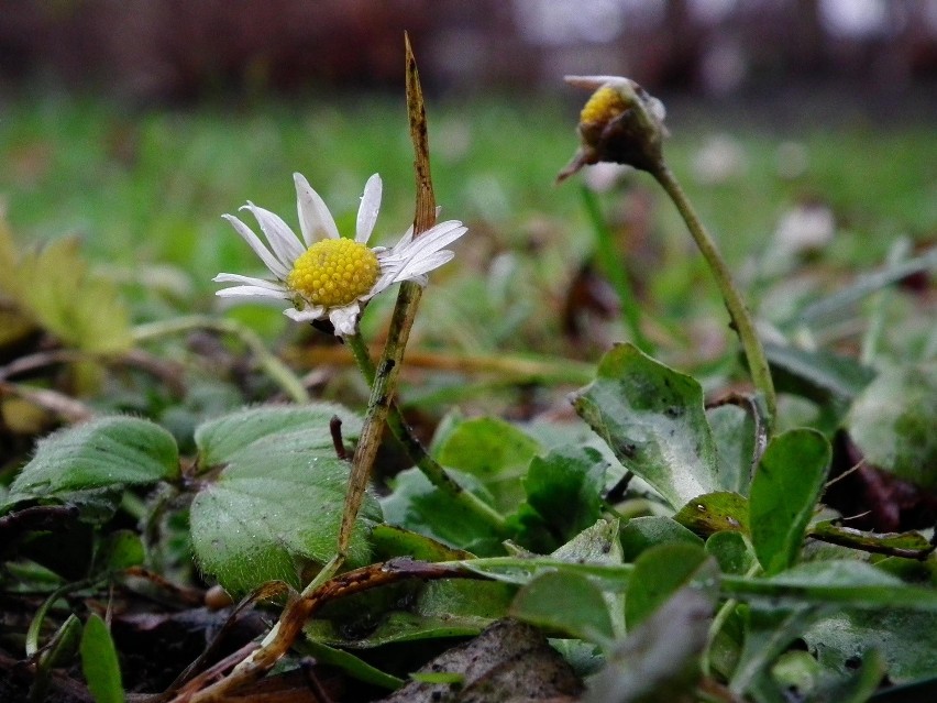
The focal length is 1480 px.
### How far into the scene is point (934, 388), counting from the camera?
5.7 inches

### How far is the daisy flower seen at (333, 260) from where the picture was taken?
4.9 inches

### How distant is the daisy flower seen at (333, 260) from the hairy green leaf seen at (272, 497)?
0.8 inches

